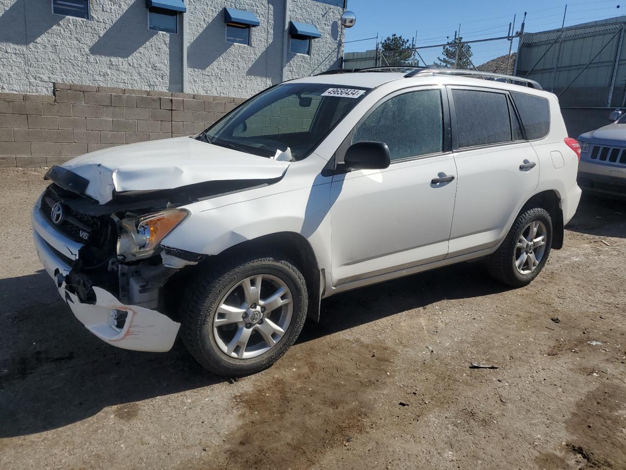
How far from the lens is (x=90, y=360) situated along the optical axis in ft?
11.3

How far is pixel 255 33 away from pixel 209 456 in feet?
47.9

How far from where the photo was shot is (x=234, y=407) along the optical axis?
10.0 ft

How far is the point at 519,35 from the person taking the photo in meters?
14.7

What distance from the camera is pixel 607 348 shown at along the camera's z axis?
13.1ft

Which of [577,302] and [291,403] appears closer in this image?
[291,403]

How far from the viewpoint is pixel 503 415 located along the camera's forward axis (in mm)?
3080

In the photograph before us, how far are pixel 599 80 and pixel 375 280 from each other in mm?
15123

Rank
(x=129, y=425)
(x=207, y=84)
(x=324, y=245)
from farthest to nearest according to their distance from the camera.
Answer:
(x=207, y=84) > (x=324, y=245) > (x=129, y=425)

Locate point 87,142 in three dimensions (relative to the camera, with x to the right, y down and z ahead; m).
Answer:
(-4.23, -1.74, 9.80)

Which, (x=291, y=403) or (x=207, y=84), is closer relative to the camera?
(x=291, y=403)

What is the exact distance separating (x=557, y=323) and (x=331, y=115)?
258 centimetres

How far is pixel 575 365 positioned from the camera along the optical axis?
3703 millimetres

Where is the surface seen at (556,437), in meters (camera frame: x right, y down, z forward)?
(1.35, 1.12, 2.90)

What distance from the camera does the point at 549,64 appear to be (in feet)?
53.9

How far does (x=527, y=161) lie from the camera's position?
15.0ft

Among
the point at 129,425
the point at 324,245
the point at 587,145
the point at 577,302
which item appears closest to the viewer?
the point at 129,425

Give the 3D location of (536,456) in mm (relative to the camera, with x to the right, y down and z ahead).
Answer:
(1170, 1160, 2740)

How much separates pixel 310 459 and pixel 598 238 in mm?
6036

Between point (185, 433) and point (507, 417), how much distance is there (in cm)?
184

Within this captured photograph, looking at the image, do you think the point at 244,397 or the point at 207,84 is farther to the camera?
the point at 207,84

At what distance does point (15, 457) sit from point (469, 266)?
455cm

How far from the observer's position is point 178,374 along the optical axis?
3.35 meters
